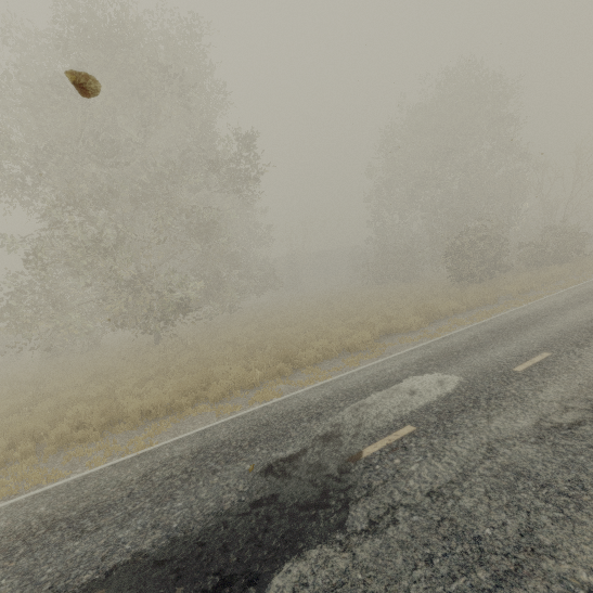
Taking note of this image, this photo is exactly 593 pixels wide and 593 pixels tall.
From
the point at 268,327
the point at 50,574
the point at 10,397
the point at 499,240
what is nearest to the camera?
the point at 50,574

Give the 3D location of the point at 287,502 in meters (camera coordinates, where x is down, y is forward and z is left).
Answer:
(2.81, 4.71, 0.13)

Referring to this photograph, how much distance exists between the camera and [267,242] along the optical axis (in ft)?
112

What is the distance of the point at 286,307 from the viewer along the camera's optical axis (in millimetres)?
28130

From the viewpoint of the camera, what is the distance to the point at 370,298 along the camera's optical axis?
86.2 feet

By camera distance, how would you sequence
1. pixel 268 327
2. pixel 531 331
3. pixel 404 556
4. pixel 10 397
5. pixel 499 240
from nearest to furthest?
1. pixel 404 556
2. pixel 531 331
3. pixel 10 397
4. pixel 268 327
5. pixel 499 240

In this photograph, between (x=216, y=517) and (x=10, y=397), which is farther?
(x=10, y=397)

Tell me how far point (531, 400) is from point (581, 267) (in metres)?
23.0

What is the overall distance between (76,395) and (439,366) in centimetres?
1193

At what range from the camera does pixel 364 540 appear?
392 cm

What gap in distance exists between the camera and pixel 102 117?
16.6 metres

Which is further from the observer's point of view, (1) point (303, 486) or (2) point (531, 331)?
(2) point (531, 331)

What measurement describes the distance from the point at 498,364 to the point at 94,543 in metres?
8.78

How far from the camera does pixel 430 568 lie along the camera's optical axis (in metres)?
3.51

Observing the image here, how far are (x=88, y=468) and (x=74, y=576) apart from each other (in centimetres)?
355

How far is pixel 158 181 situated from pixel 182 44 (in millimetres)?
7960

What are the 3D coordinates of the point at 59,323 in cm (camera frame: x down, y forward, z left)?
(142, 1734, 1237)

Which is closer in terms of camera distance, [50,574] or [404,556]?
[404,556]

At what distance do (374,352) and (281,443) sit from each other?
667 cm

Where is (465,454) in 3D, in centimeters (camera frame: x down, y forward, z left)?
(234, 525, -248)

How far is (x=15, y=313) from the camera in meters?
15.9

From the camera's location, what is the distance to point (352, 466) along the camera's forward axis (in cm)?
532

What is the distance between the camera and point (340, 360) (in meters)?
12.1
